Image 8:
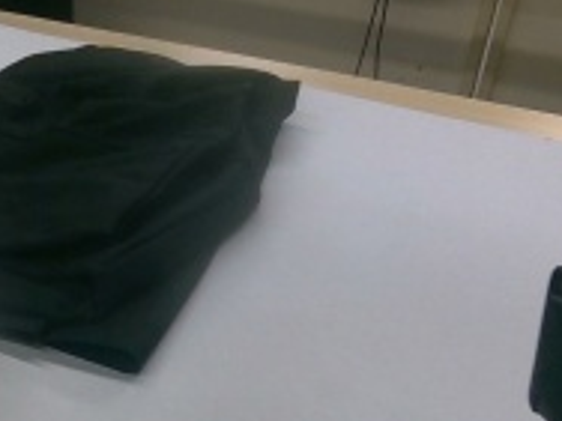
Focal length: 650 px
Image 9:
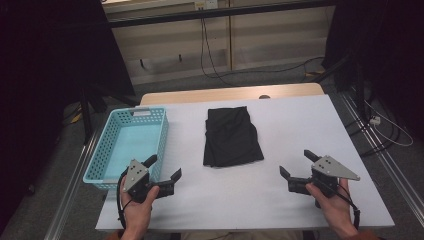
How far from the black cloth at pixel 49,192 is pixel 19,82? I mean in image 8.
0.127m
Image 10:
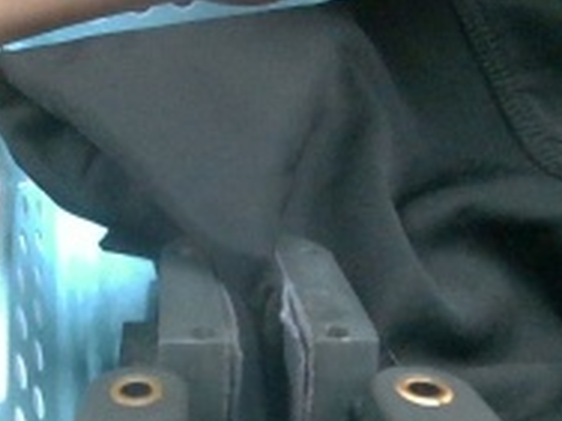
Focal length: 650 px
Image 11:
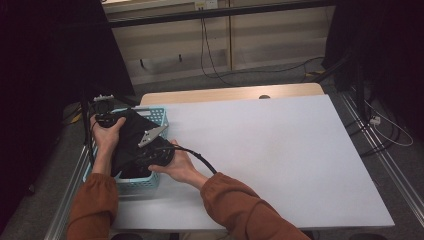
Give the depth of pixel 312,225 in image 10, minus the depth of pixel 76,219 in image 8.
-0.102m
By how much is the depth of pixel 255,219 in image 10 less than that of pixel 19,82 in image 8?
0.248m
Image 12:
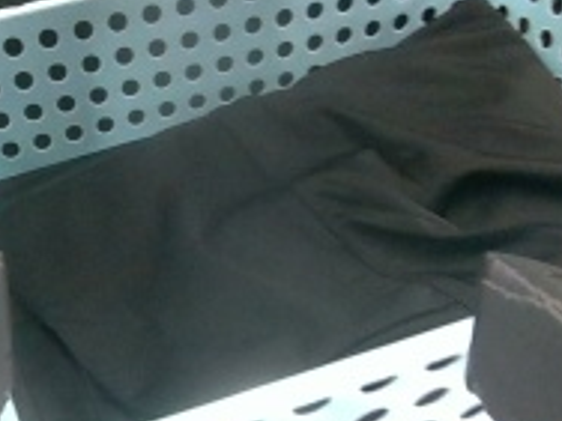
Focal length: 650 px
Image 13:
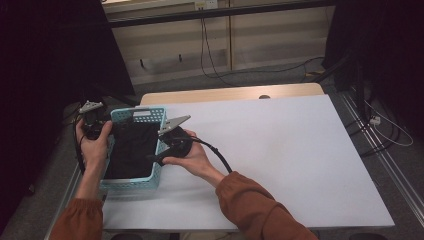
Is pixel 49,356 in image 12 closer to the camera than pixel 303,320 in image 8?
yep
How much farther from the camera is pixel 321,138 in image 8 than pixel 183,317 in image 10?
0.297m
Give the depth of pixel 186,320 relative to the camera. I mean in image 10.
0.079m
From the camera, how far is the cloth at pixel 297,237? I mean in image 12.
0.236m
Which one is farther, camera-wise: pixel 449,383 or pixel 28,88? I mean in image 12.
pixel 28,88
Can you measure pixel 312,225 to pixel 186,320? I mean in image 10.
0.057m
